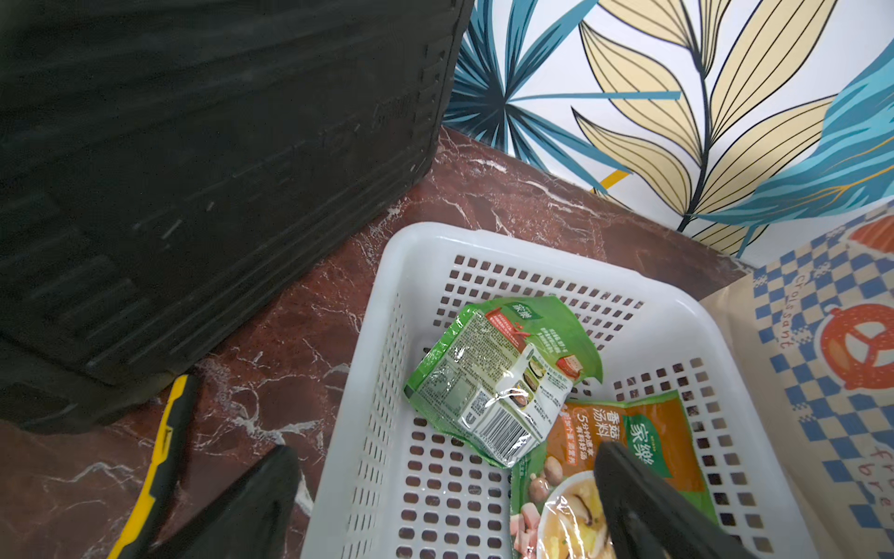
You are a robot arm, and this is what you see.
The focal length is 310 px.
From the image, the width of the green packet at pixel [489, 387] is estimated at 13.0 cm.
Looking at the black case at pixel [212, 134] and the green packet at pixel [489, 387], what sits nearer the lens is the black case.
Looking through the camera, the white basket is about 22.3 cm away.
